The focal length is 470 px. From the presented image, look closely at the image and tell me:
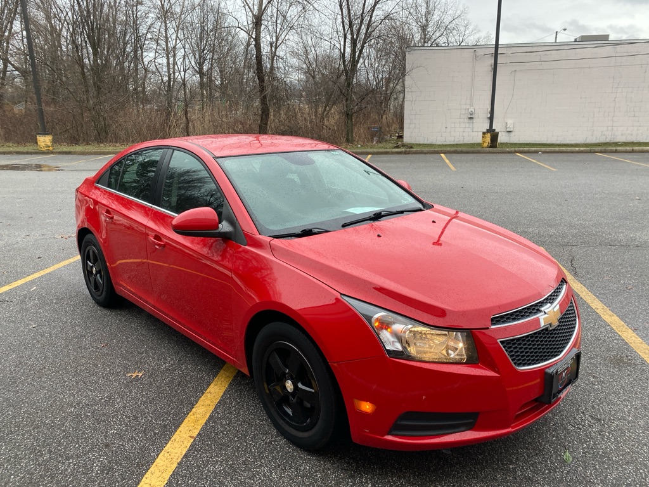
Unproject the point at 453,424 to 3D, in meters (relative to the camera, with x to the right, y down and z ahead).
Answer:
(0.55, 0.78, 2.01)

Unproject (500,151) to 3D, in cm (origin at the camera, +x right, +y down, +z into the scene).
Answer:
(685, -359, 1817)

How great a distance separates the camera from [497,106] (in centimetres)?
2072

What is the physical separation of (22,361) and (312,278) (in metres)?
2.53

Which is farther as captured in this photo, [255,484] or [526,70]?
[526,70]

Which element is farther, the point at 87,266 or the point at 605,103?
the point at 605,103

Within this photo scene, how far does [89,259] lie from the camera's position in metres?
4.40

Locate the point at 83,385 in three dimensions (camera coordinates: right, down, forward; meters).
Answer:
(-1.58, 0.93, 3.06)

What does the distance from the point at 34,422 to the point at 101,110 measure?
82.7ft

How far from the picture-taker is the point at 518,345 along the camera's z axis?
6.77 feet

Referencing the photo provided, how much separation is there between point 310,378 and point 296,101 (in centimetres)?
2049

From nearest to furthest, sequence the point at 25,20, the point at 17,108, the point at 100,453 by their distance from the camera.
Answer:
the point at 100,453 → the point at 25,20 → the point at 17,108

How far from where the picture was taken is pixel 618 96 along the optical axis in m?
20.2

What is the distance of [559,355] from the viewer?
7.28 ft

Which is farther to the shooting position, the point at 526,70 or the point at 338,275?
the point at 526,70

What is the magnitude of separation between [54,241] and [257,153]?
4.65m

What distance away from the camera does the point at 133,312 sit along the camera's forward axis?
425 centimetres

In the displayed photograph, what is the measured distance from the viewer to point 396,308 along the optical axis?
204 centimetres

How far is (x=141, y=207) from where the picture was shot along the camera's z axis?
3.55m

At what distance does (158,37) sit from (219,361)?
27.1 metres

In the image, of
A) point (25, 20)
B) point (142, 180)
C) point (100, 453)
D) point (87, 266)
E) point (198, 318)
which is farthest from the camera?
point (25, 20)

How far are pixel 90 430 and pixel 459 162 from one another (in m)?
14.4

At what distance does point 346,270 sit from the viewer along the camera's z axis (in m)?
2.23
